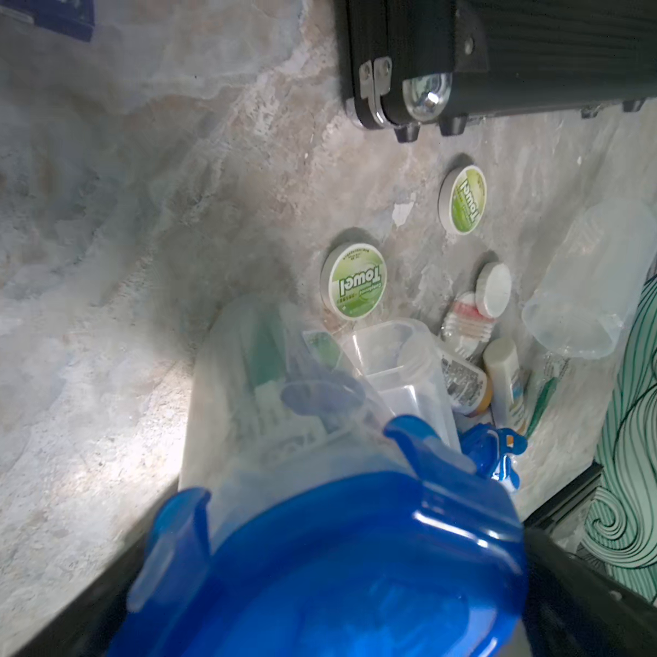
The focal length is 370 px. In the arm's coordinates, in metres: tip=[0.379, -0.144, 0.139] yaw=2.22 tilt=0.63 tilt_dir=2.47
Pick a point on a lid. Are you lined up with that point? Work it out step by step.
Lid: at (493, 281)
Spot straight below the gripper: (197, 372)
Error right in the picture ≈ 0.248 m
Error up in the picture ≈ 0.019 m
Picture right, in the arm's axes = (cos(yaw), sin(yaw)) = (cos(2.22), sin(2.22)) = (-0.605, 0.797)
Picture up, in the arm's axes = (-sin(yaw), cos(yaw)) = (-0.797, -0.605)
Move = error right · picture right + error up · picture up = 0.248 · (-0.605, 0.797) + 0.019 · (-0.797, -0.605) = (-0.165, 0.186) m
New position = tip + move = (0.379, -0.144) + (-0.165, 0.186) = (0.214, 0.042) m
Length of the move = √((-0.165)² + 0.186²) = 0.249 m
Lined up (within 0.02 m)? 0.249 ≥ 0.02, so no
